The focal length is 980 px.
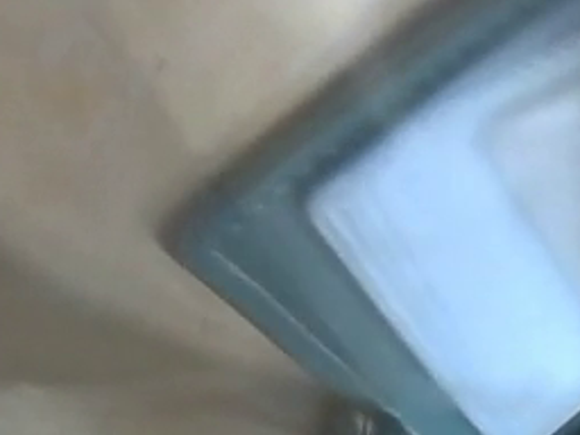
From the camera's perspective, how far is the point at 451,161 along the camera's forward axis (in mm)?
102

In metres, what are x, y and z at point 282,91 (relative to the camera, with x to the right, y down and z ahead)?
(-0.001, -0.011, 0.092)

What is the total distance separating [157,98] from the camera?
8.5 centimetres

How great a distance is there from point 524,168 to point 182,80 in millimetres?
40

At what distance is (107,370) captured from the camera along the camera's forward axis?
106 mm

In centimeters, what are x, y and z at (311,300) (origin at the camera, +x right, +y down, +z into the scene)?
(0.3, 1.0, 11.2)

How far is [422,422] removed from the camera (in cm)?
14.3

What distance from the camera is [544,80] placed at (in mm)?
97

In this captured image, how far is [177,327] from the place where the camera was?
0.108m

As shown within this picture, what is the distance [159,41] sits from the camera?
0.081 m

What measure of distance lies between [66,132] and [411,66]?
0.114 ft

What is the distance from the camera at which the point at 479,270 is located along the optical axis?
11.6 centimetres

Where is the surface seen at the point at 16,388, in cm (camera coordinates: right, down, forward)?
(-2.8, 1.7, 10.0)

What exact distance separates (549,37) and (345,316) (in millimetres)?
41

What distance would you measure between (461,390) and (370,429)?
1.5 cm

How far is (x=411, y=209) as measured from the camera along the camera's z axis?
0.344 ft

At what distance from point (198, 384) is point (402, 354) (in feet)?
0.090

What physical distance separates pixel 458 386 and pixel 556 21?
59 mm
